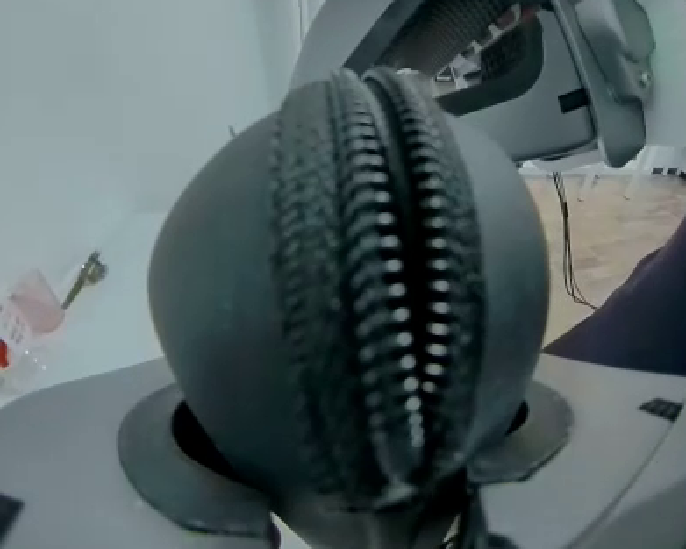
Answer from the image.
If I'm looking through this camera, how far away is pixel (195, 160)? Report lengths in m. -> 0.935m, roughly.
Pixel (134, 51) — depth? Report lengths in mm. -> Roughly 478mm from the viewpoint.
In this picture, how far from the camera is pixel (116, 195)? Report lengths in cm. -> The camera is 56.4cm from pixel (116, 195).
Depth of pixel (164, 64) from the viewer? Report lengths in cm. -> Its depth is about 62.1cm.
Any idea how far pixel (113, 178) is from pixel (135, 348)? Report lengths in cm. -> Roughly 48.0cm in a straight line.
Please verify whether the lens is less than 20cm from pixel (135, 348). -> No
